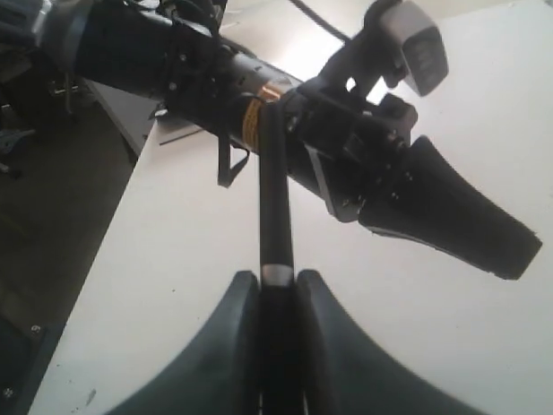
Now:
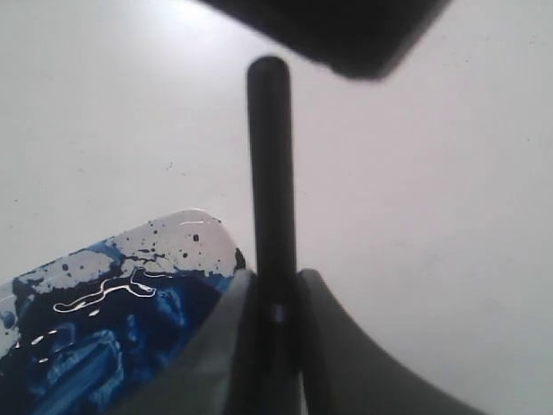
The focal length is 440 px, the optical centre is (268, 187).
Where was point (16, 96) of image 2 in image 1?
[201, 240]
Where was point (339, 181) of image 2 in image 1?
[491, 320]
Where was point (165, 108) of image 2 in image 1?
[317, 247]
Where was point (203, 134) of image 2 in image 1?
[351, 270]
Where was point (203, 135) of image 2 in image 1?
[352, 272]
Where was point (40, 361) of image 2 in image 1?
out of view
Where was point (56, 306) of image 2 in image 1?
out of view
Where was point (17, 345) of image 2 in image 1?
out of view
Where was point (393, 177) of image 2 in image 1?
[550, 316]
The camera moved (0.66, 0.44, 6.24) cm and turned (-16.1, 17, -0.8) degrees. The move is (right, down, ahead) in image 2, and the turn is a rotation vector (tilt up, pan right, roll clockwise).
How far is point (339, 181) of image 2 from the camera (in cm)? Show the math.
In image 1: (491, 320)
Lens distortion: small
Without the rotation = (491, 320) rotated by (16.1, -17, 0.8) degrees = (338, 187)
Parallax in y = 187 − 181 = 6 px, too small to triangulate
Estimated depth ≈ 38.1 cm
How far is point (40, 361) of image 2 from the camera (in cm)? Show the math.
In image 1: out of view, so can't triangulate
Estimated depth ≈ 30.5 cm
